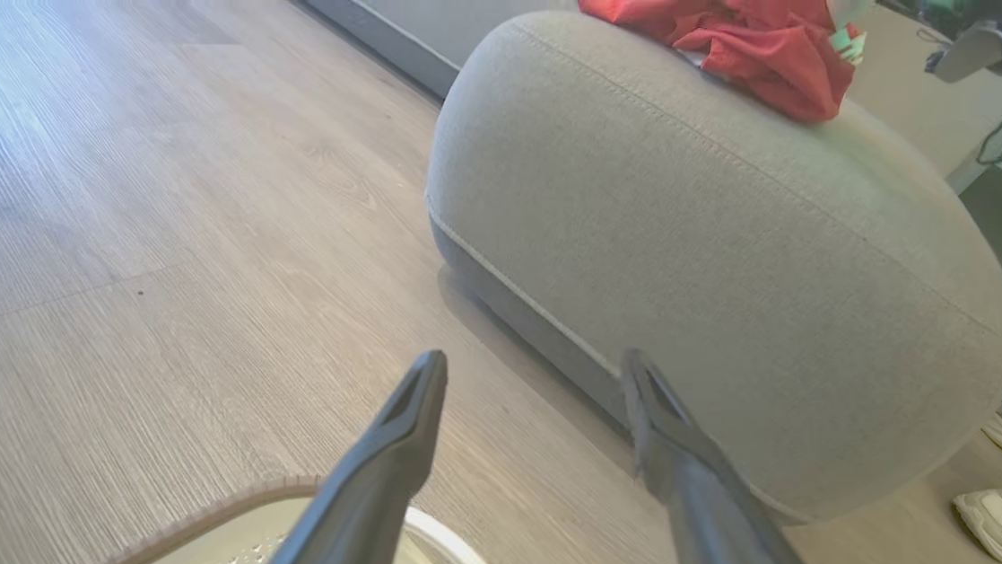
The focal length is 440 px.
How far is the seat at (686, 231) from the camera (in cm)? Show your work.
Real span ≈ 54.3 cm
Edge pixels: (451, 89), (987, 414)
Apparent span = √((987 − 451)² + (414 − 89)²) = 627 px
Depth = focal length × real span ÷ apparent span = 440 × 54.3 ÷ 627 = 38.1 cm
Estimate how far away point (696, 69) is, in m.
0.391
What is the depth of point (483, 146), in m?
0.441
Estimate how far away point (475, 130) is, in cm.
44.0
